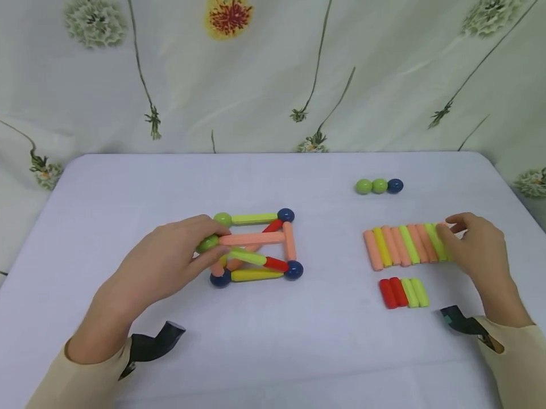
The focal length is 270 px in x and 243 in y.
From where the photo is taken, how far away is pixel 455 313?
0.41 m

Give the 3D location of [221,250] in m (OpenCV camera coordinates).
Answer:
(-0.063, 0.064, 0.347)

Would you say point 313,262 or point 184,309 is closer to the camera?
point 184,309

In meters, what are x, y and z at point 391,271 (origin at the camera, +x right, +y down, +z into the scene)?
(0.211, 0.134, 0.479)

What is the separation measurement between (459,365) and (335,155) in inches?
19.97

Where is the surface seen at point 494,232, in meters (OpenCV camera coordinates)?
(0.338, 0.047, 0.399)

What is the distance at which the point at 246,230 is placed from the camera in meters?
0.52

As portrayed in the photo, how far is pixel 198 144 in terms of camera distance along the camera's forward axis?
63.2 cm

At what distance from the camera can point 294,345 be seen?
410 mm

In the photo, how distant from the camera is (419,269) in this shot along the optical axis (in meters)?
0.47

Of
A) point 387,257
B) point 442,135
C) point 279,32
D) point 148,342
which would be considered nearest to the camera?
point 148,342

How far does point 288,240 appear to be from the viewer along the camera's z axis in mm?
496

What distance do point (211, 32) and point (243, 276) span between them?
423 millimetres

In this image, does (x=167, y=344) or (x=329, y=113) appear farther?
(x=329, y=113)

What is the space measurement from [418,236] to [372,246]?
97 millimetres

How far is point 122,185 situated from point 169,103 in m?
0.21

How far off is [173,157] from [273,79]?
0.31 metres

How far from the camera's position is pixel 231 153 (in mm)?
662

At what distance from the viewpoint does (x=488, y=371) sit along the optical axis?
0.37 meters

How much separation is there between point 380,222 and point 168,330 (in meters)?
0.42

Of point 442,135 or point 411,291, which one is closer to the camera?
point 411,291

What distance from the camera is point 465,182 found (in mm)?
618

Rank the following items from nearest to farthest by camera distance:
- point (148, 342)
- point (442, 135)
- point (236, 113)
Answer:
point (148, 342), point (236, 113), point (442, 135)
